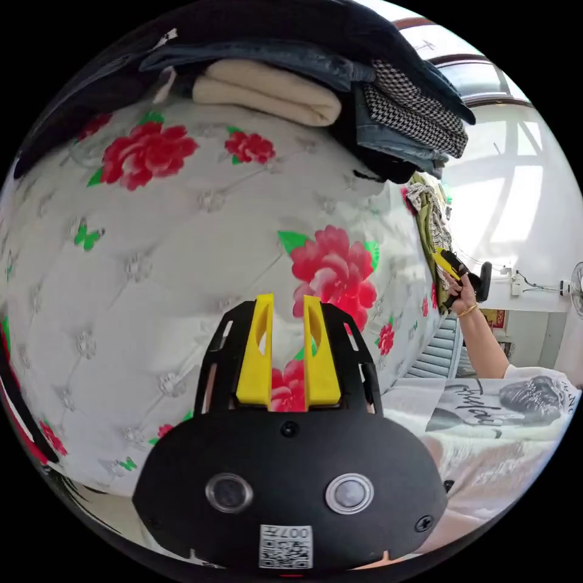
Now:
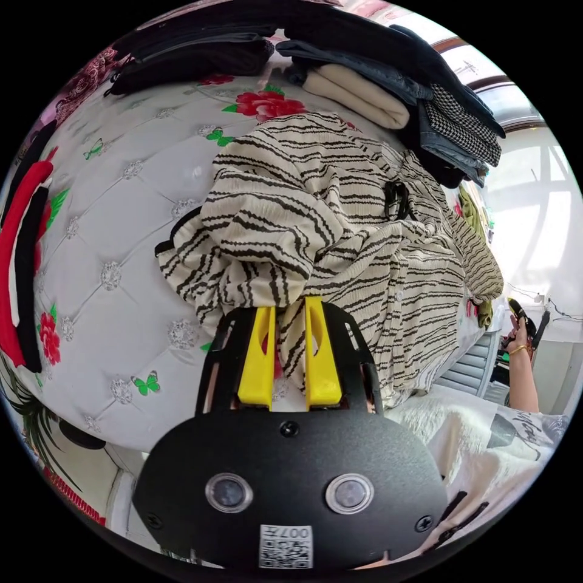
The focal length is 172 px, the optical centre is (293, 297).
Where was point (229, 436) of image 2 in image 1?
on the gripper
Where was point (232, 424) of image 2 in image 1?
on the gripper
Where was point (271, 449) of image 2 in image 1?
on the gripper
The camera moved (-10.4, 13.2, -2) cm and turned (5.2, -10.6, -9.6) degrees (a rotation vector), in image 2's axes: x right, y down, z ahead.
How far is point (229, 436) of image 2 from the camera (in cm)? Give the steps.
Match in image 1: it moves with the camera, so can't triangulate
Depth ≈ 4.2 cm
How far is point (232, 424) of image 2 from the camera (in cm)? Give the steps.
Match in image 1: it moves with the camera, so can't triangulate
Depth ≈ 4.6 cm
